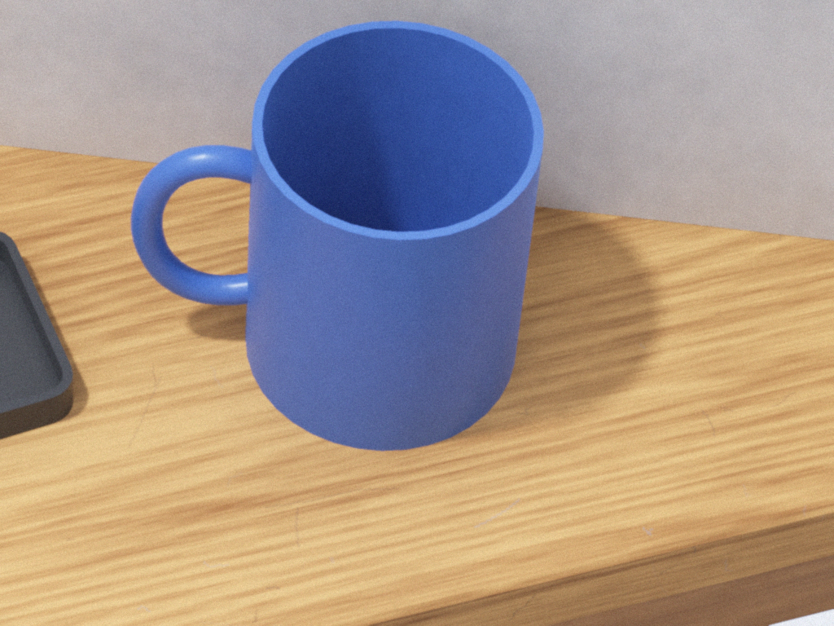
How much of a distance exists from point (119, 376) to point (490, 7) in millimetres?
167

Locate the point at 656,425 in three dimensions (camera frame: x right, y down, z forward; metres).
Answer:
(0.077, 0.036, 1.103)

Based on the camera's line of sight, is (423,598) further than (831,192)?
No

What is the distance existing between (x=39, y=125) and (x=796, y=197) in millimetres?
253

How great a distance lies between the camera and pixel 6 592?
104.9 cm

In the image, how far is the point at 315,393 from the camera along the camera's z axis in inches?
42.34

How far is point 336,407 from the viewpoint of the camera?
42.37 inches

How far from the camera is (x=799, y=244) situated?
1.154m

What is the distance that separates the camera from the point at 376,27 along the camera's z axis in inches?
41.77

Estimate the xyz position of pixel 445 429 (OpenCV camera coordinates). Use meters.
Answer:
(0.009, 0.037, 1.090)

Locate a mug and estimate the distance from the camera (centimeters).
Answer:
(357, 293), 103.0 centimeters

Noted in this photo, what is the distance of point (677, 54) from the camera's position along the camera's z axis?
109.3 centimetres

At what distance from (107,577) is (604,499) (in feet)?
0.520

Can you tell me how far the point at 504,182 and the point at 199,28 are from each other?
111 millimetres

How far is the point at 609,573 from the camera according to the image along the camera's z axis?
107.3 cm

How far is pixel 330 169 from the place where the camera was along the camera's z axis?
1.106m

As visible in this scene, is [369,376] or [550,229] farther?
[550,229]
